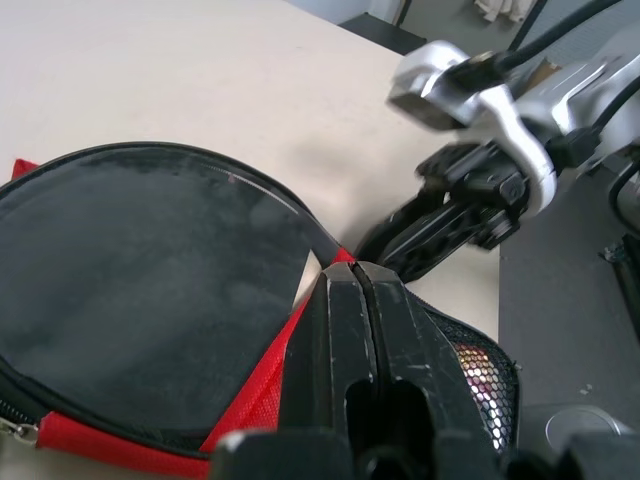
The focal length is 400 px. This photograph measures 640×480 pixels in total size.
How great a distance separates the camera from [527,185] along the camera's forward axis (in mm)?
194

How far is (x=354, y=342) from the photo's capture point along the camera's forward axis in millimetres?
65

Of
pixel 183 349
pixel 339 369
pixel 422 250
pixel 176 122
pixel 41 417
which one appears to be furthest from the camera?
pixel 176 122

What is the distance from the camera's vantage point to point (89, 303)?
16.3cm

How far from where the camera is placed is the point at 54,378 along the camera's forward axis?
0.452ft

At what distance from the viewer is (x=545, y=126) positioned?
0.664 ft

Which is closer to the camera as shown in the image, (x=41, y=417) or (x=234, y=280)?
(x=41, y=417)

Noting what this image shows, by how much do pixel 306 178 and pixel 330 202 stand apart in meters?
0.030

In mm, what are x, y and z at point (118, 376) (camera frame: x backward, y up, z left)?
(-146, -50, 75)

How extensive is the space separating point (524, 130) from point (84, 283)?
22.3cm

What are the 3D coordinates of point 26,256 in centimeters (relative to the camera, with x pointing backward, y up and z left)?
(-16.7, -0.5, 12.7)

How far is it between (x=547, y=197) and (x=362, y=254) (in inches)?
4.10

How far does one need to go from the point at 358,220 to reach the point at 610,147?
157 mm

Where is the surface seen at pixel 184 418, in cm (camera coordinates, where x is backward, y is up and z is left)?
(-14.2, -6.4, 4.9)

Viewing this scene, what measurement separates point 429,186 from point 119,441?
181 mm

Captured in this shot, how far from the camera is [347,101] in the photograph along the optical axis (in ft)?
1.455

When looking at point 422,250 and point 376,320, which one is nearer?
point 376,320

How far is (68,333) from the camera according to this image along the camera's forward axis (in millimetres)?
151

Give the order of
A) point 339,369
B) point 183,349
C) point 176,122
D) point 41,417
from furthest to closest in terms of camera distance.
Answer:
point 176,122 > point 183,349 > point 41,417 > point 339,369

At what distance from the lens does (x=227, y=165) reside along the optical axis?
0.796 feet

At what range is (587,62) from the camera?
0.742 feet

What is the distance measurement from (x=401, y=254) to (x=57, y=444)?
6.38 inches
